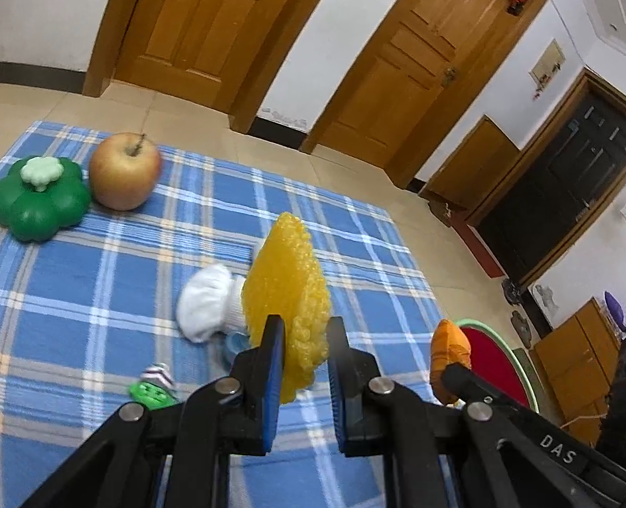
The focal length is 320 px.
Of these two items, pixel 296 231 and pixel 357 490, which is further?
pixel 357 490

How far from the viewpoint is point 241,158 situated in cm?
152.5

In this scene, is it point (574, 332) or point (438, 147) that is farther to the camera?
point (438, 147)

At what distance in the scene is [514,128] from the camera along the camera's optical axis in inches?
86.50

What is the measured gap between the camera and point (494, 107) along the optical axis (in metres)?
2.00

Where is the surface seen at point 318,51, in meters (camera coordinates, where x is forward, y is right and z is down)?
(1.438, 0.033, -1.065)

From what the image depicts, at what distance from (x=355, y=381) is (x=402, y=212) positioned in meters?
2.12

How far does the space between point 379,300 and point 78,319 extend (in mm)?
297

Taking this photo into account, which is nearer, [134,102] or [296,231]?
[296,231]

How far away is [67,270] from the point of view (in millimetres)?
185

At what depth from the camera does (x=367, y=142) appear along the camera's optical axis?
225.7 centimetres

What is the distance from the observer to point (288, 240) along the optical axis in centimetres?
13.2

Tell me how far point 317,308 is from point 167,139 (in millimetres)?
1489

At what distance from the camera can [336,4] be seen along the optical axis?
124.2 cm

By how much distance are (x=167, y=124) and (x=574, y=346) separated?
8.712 ft

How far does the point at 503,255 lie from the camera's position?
2586mm

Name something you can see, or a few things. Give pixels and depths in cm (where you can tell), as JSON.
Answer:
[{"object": "yellow foam net", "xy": [287, 294]}, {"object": "apple", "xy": [124, 170], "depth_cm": 21.7}]

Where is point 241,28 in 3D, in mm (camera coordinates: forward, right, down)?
(1405, -392, -1238)
